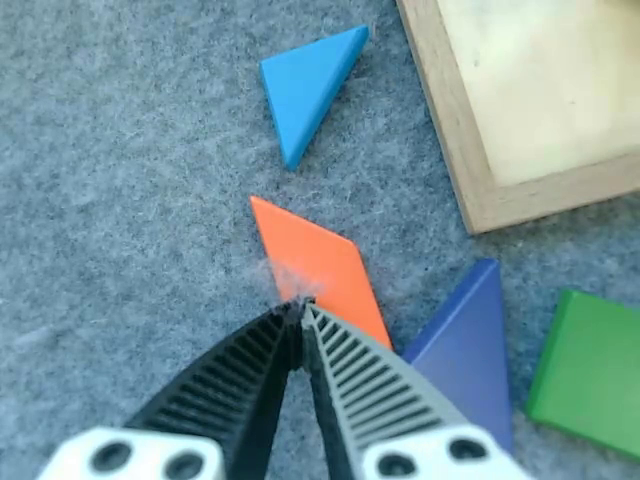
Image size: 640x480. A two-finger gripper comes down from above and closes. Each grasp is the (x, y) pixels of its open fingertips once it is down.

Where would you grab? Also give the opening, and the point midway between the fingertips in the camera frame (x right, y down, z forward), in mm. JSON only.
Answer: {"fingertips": [[238, 59], [365, 124]], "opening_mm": 47, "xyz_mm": [-6, -46, 140]}

